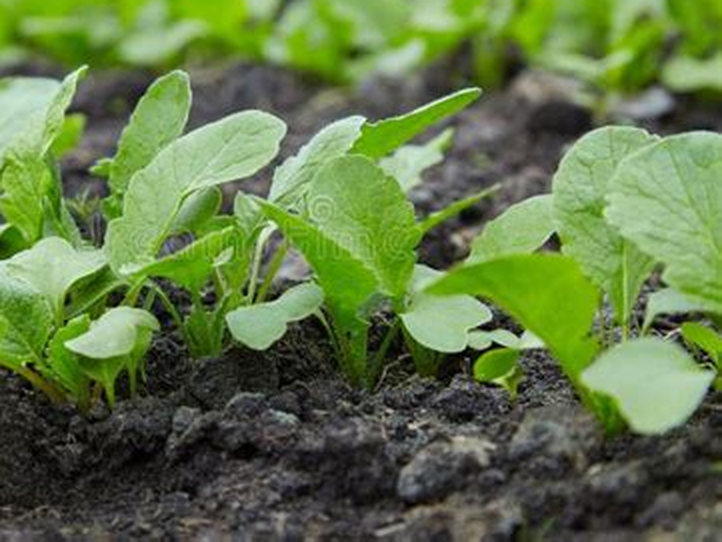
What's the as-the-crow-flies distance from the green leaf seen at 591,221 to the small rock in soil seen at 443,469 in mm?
approximately 70 millimeters
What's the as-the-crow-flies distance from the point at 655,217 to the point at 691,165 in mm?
approximately 16 millimeters
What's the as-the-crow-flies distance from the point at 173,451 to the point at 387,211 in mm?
approximately 76 millimeters
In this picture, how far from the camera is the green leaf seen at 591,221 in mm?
approximately 485 millimeters
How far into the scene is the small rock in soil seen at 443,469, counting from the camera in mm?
approximately 463 millimeters
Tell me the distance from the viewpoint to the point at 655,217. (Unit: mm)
approximately 459 millimeters
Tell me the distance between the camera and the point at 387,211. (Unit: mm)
approximately 497 millimeters
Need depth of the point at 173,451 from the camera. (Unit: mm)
approximately 491 millimeters
